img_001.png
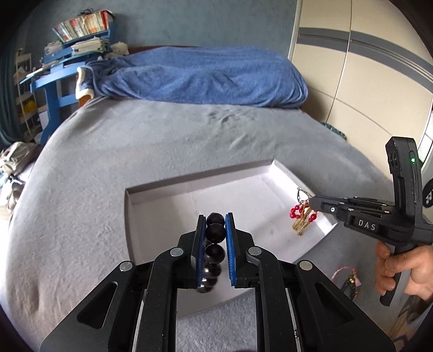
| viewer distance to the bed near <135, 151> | 36 centimeters |
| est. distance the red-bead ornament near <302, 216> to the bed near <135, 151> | 37 centimeters |
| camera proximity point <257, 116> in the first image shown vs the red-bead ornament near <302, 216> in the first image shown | The red-bead ornament near <302, 216> in the first image shown |
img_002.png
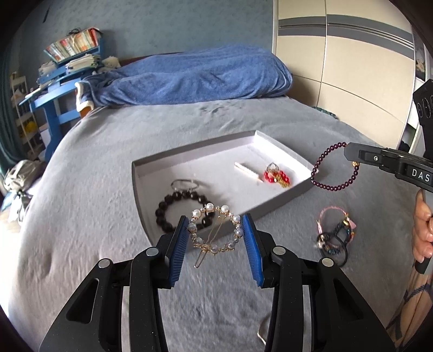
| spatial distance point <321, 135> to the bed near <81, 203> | 70 centimeters |
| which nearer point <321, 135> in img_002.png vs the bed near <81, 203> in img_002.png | The bed near <81, 203> in img_002.png |
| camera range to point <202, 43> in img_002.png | 131 centimeters |
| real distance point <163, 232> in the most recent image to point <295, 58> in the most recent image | 199 centimeters |
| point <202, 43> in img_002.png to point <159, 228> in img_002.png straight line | 185 centimeters |
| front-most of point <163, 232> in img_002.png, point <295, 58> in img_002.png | Point <163, 232> in img_002.png |
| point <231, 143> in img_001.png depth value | 45 centimeters |
